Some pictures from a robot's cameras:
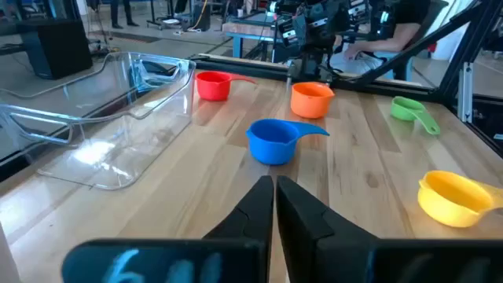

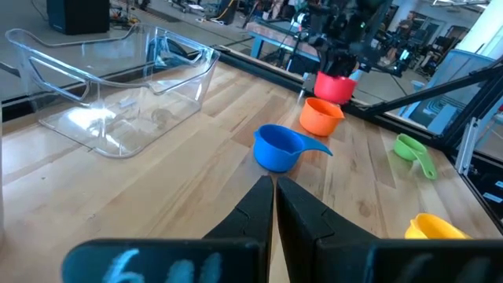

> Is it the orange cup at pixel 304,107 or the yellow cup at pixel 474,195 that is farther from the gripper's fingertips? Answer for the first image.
orange cup
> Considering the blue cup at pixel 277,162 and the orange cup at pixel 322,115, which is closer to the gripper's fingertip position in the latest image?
blue cup
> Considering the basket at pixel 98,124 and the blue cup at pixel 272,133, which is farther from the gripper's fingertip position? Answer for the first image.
blue cup
